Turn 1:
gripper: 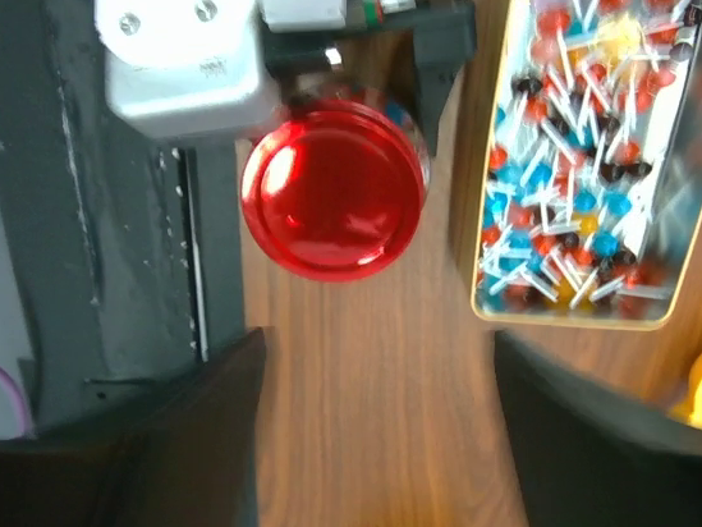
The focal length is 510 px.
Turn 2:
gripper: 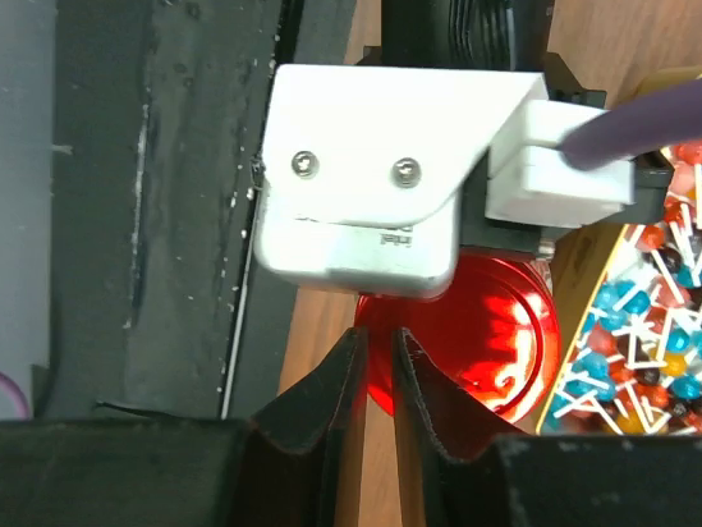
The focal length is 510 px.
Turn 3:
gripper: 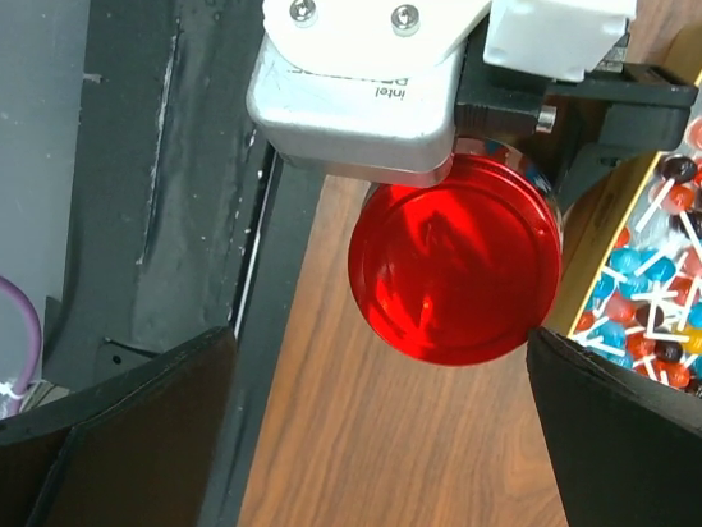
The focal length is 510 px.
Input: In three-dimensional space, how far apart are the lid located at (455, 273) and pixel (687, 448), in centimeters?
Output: Best guess: 7.9 cm.
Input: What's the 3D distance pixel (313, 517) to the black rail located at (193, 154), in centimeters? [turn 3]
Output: I'd say 25.7 cm.
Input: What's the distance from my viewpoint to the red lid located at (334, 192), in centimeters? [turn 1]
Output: 17.5 cm or so.
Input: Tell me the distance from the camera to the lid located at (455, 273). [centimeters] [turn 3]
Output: Somewhere near 14.0 cm.
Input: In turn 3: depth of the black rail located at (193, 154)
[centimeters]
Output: I'd say 29.0 cm.
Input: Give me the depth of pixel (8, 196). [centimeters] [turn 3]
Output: Its depth is about 32.2 cm.
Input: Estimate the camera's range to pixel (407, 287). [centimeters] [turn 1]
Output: Its depth is about 32.9 cm.
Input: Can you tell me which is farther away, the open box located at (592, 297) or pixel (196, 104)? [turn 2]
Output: My answer is pixel (196, 104).
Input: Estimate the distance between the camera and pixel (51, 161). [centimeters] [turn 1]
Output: I'd say 30.9 cm.
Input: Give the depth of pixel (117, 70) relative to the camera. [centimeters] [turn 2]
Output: Maybe 26.4 cm.
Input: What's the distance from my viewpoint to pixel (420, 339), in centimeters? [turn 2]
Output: I'd say 14.9 cm.
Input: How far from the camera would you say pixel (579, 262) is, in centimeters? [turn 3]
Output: Close to 24.2 cm.
